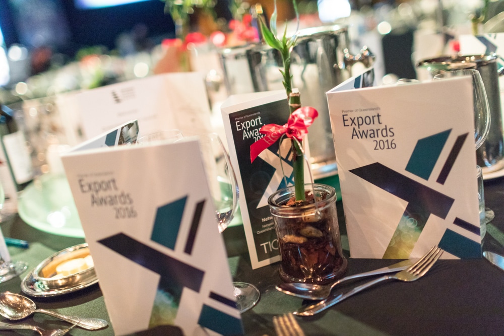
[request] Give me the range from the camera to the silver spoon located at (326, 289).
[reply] Roughly 68.5 centimetres
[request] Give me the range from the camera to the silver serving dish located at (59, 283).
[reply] Roughly 80.4 centimetres
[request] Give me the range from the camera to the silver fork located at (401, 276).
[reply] Roughly 69.3 centimetres
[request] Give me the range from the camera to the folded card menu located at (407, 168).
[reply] Roughly 70.0 centimetres
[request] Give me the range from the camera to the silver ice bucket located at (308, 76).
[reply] Roughly 94.7 centimetres
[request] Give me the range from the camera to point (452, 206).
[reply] Roughly 69.5 centimetres
